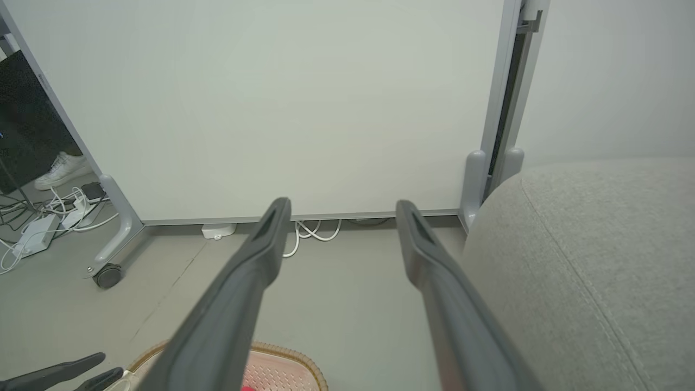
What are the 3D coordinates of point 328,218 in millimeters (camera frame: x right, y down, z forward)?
(-45, 68, 725)

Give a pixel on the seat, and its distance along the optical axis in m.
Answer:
[597,244], 0.210 m

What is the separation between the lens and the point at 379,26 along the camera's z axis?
46.7 cm

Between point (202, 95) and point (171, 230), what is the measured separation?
520mm

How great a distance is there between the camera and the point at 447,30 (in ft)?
1.516

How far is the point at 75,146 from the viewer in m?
1.303

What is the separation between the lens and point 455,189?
25.58 inches

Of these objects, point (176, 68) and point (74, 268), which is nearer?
point (176, 68)

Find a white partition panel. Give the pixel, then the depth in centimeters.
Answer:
(271, 98), 55.3 centimeters

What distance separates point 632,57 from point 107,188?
1.236 m

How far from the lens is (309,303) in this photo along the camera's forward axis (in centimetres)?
58.9

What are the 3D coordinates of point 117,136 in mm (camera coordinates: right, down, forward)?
(-555, -141, 629)

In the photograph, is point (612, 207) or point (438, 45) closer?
point (612, 207)

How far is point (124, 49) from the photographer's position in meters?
0.515

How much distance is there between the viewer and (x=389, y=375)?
1.493 ft

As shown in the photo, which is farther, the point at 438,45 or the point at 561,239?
the point at 438,45

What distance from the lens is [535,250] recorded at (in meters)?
0.246

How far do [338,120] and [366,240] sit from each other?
33.7 centimetres

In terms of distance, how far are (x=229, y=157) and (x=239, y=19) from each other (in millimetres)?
295
